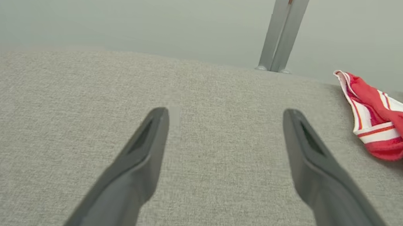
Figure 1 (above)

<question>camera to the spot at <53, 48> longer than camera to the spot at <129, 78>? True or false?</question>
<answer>true</answer>
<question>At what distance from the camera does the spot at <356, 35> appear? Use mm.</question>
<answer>693 mm</answer>
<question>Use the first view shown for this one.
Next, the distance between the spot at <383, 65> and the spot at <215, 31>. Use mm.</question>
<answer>466 mm</answer>
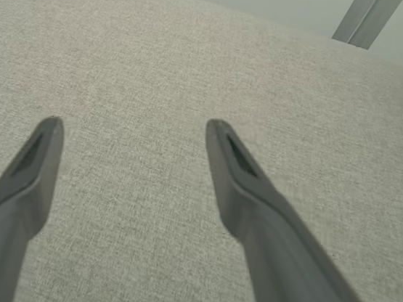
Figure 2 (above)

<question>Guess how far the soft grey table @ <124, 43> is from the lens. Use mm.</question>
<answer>306 mm</answer>
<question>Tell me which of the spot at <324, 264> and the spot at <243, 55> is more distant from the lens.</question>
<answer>the spot at <243, 55></answer>
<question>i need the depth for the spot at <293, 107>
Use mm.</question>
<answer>305 mm</answer>
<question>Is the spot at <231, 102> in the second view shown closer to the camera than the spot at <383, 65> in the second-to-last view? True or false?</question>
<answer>true</answer>
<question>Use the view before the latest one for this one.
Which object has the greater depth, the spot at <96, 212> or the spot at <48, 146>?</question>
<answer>the spot at <48, 146></answer>
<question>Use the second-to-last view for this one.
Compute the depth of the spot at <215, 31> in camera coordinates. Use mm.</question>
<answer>703 mm</answer>
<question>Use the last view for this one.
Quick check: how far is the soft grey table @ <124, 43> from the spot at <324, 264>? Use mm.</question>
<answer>277 mm</answer>
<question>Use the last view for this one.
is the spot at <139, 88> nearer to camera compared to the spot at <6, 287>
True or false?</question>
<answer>false</answer>
